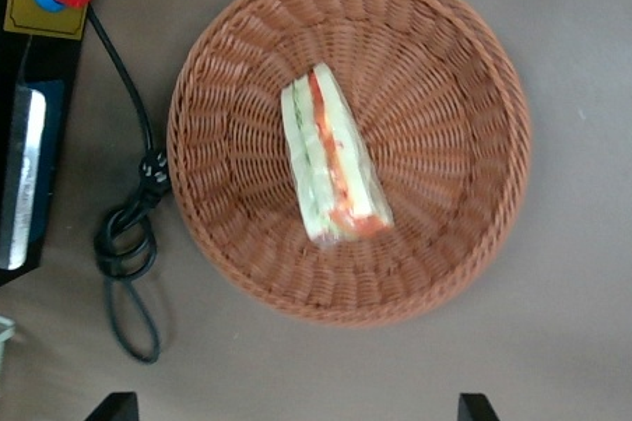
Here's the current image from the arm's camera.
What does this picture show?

A wrapped sandwich lies in a round wicker basket on a grey-brown surface, with a bundled black cable beside it.

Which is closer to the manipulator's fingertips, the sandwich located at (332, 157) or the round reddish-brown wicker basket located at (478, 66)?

sandwich

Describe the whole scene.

A round, reddish-brown wicker basket sits on a plain grey-brown surface with a sandwich in clear wrapping inside it. To its left are a looped black cable with a plug and part of a dark object with a yellow panel and a shiny silver strip. The two dark tips of the gripper show at the bottom edge.

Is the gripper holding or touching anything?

No, the gripper is open and isn't holding or touching anything.

